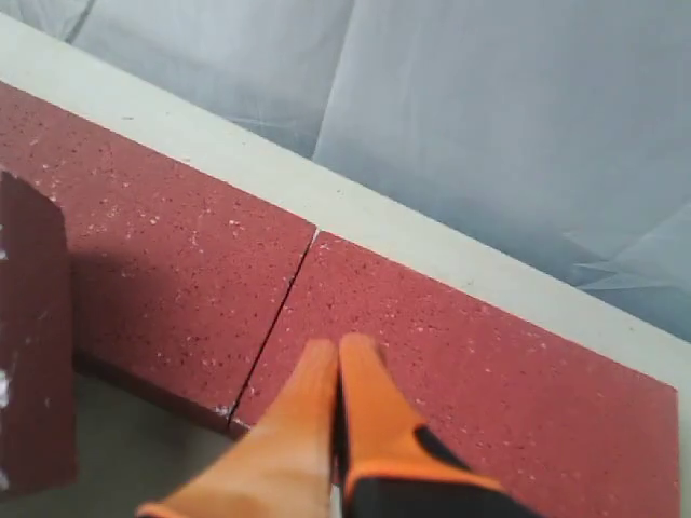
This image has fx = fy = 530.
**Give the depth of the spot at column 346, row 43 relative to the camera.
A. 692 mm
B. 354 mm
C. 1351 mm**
B

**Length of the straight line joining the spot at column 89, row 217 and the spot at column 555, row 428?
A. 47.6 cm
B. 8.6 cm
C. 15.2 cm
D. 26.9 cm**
D

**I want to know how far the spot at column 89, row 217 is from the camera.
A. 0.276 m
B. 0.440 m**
A

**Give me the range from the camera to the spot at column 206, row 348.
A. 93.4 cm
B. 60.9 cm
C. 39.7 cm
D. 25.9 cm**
D

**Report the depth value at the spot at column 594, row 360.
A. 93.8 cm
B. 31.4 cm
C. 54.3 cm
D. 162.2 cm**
B

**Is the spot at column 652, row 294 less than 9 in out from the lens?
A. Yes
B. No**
B

